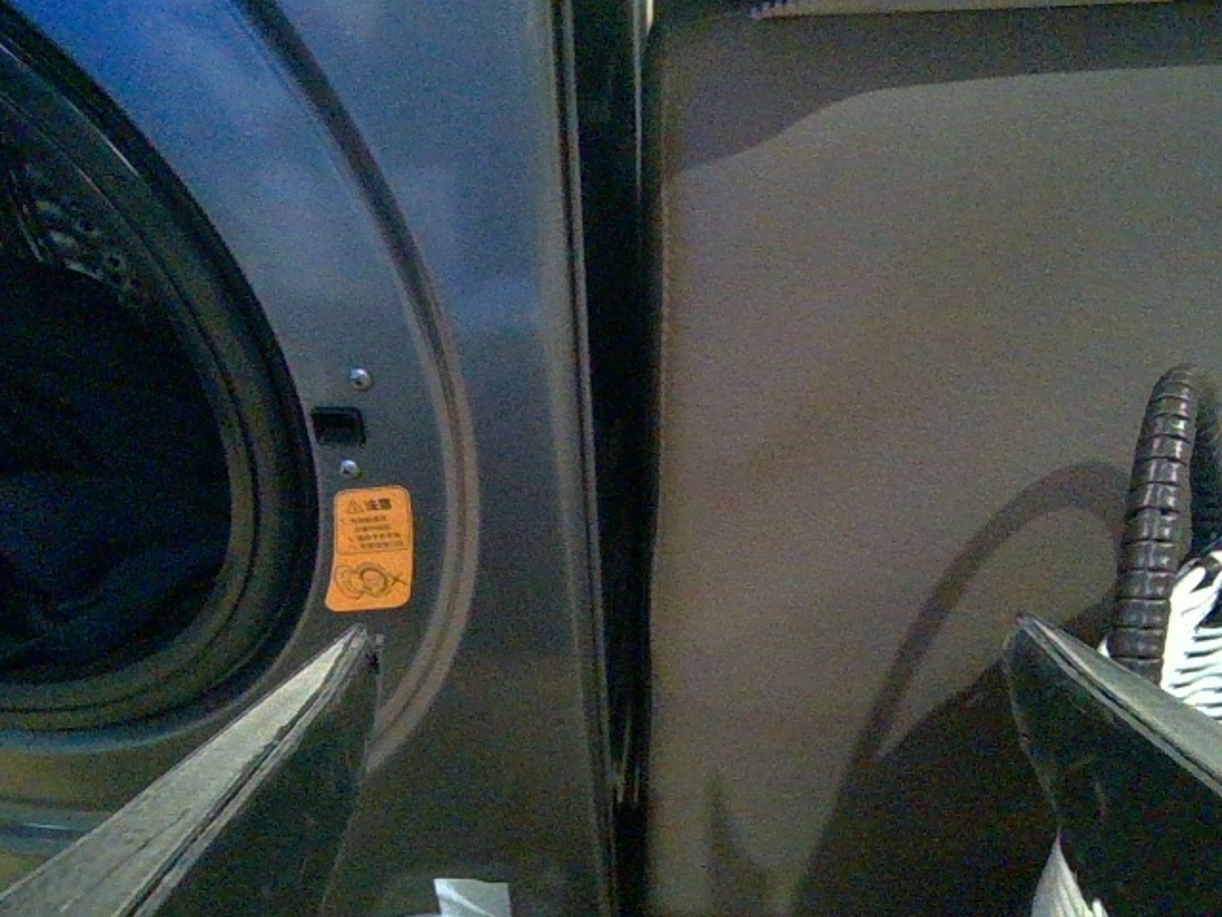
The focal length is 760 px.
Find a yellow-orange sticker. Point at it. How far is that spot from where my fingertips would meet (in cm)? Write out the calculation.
Where the fingertips would meet: at (671, 638), depth ≈ 10.0 cm
Yellow-orange sticker: at (373, 547), depth ≈ 30.4 cm
Ahead = object depth − fingertip depth = 30.4 − 10.0 = 20.4 cm
Right of the fingertips ≈ -10.3 cm
Down from the fingertips ≈ 0.9 cm
Distance = √(ahead² + right² + down²) = √(20.4² + (-10.3)² + 0.9²) = 22.9 cm
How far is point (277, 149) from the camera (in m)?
0.228
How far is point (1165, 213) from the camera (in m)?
0.232
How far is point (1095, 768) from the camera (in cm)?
8.4
